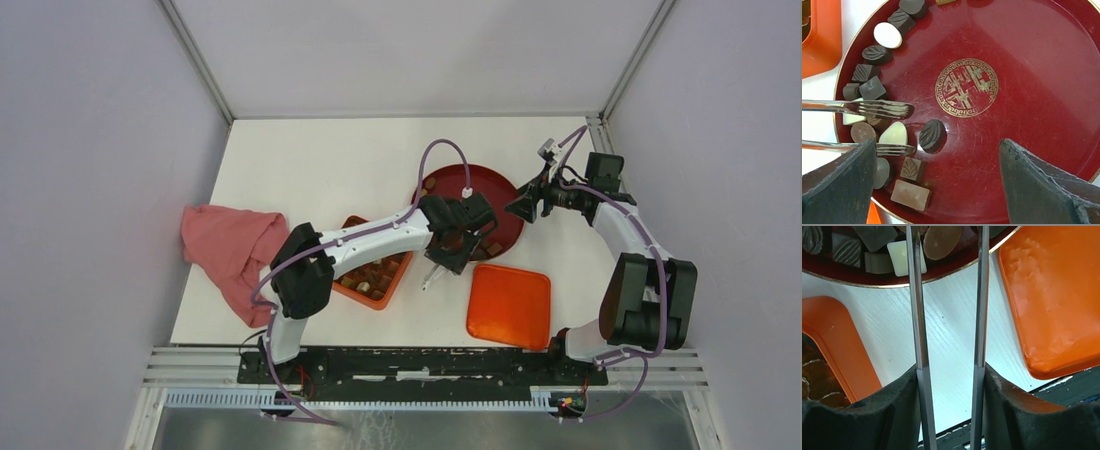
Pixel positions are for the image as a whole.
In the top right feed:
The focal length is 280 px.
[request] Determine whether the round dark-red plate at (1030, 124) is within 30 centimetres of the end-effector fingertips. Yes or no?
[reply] Yes.
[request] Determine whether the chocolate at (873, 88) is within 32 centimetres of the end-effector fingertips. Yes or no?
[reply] Yes.
